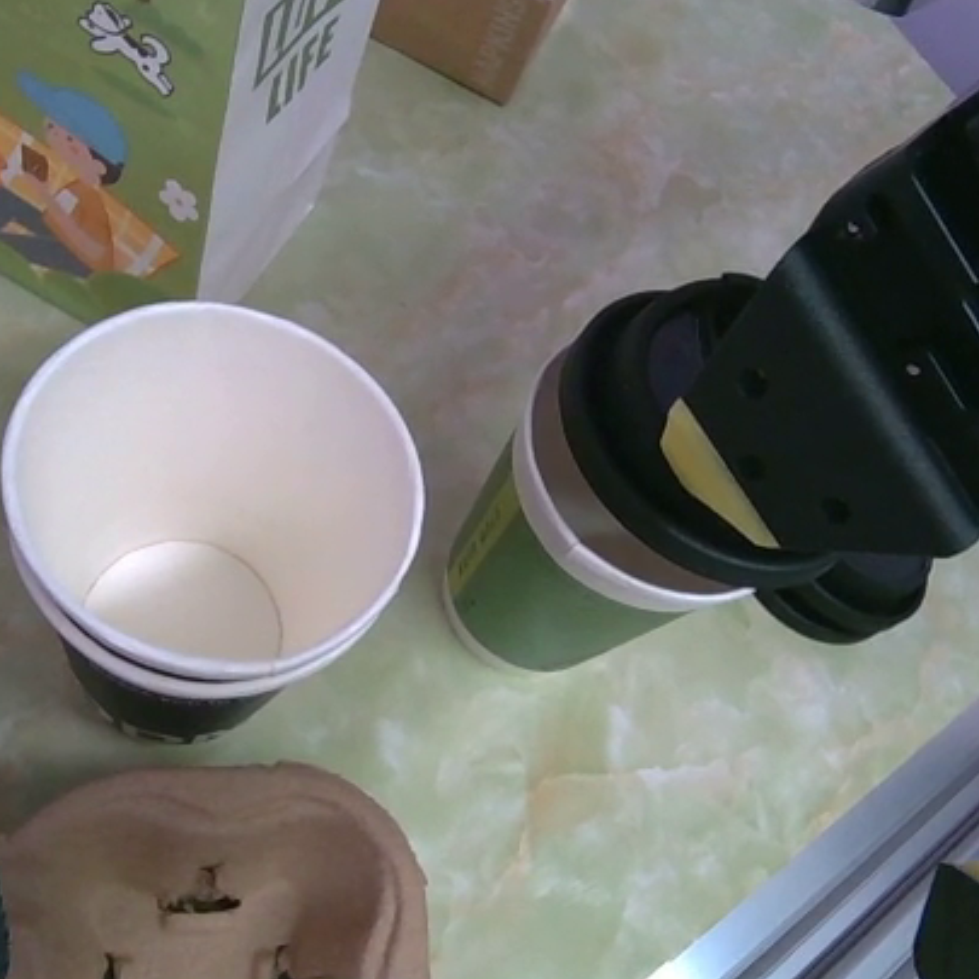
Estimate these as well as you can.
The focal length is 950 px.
move needed by the fingertips to reach the white paper bag located at (37, 93), gripper frame
Measure in m. Digits only. Positive means right and up and forward. Answer: (-0.124, 0.055, 0.231)
Is the brown pulp carrier located at (206, 939) sitting left or right of the fingertips? Answer: left
L/R offset to the black lid located at (641, 431) from the tips in m? Digits only. Use signs: + is right. Answer: 0.042
